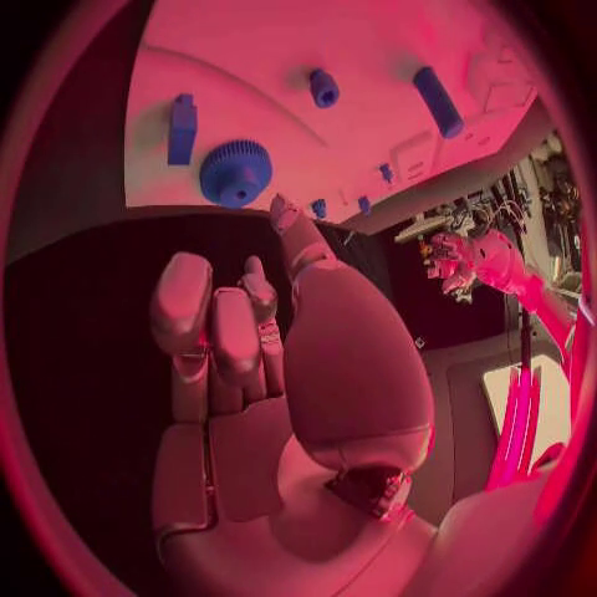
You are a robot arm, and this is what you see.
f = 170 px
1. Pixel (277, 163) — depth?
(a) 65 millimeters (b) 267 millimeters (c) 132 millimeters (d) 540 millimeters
c
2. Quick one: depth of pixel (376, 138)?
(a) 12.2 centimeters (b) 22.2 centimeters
a
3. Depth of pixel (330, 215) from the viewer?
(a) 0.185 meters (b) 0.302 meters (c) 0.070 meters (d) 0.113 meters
b
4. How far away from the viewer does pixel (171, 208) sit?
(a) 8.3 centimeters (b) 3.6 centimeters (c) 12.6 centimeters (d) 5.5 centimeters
c
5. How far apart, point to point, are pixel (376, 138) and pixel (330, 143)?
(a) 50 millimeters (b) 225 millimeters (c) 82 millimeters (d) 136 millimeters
a
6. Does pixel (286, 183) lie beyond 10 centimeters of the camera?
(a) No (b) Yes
b
